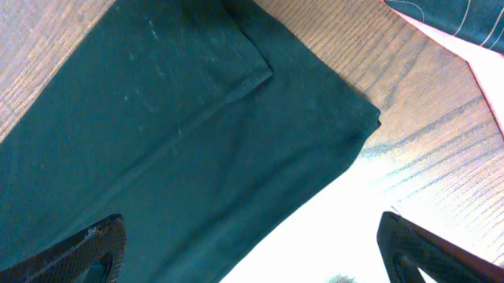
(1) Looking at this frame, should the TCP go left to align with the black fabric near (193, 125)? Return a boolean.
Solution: true
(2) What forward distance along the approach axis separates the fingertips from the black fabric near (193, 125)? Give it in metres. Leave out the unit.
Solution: 0.181
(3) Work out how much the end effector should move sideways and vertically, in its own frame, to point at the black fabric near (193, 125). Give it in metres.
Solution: 0.061 left and 0.027 down
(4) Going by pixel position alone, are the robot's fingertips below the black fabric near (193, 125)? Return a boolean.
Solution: true
